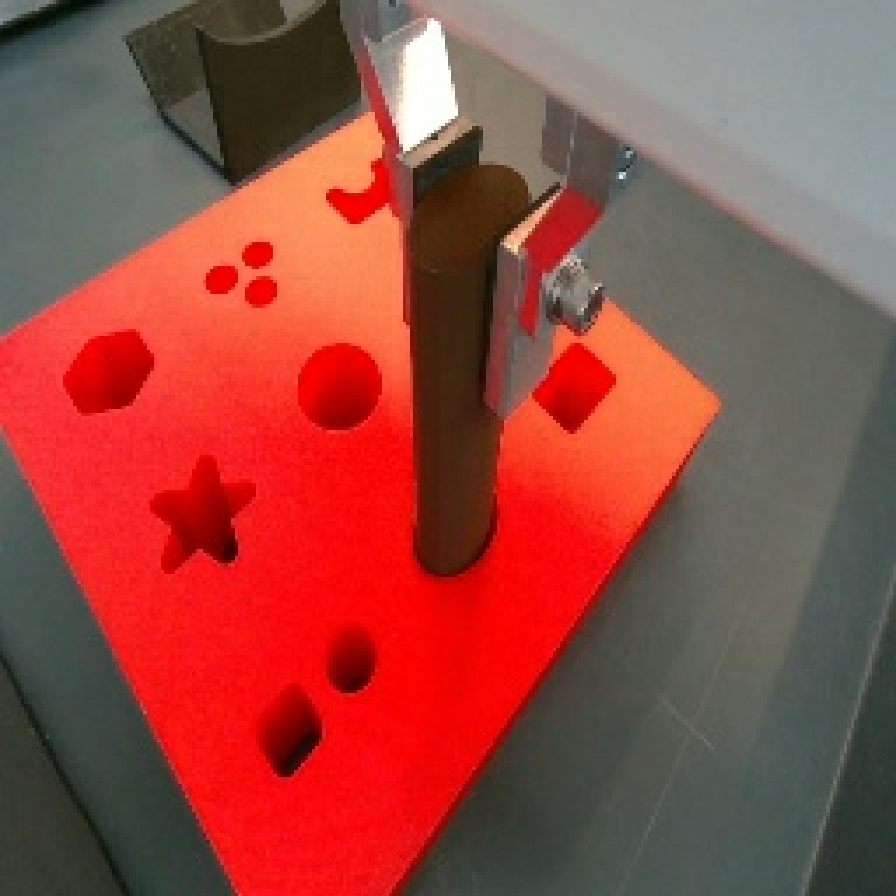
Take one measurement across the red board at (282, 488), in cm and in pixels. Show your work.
Real size ≈ 23.2 cm
Endpoints: (49, 311), (536, 682)
Size in pixels = √((536 − 49)² + (682 − 311)²) = 612 px
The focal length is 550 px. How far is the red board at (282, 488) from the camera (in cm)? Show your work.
Depth = focal length × real size / size in pixels = 550 × 23.2 / 612 = 20.8 cm
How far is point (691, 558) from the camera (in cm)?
26.0
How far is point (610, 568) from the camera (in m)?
0.200
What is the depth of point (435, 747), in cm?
16.9
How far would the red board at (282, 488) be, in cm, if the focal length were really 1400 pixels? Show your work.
Depth = focal length × real size / size in pixels = 1400 × 23.2 / 612 = 53.1 cm
